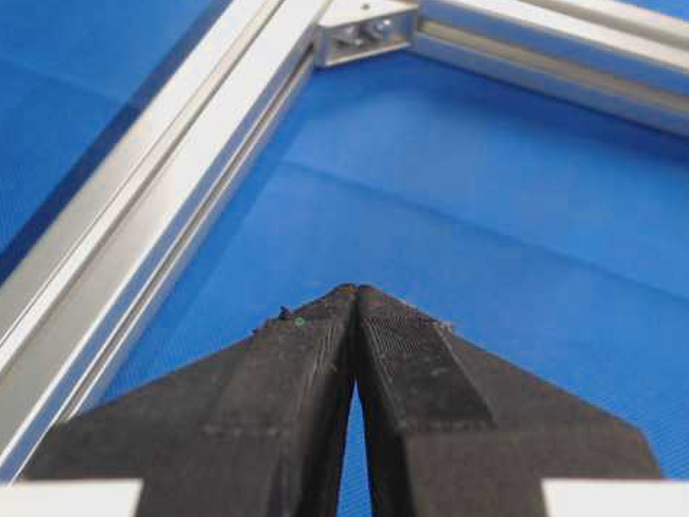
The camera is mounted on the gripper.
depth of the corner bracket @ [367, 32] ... 13.5in.
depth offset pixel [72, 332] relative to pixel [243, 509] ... 6.8in.
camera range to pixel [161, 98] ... 11.8in.
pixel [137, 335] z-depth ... 10.4in.
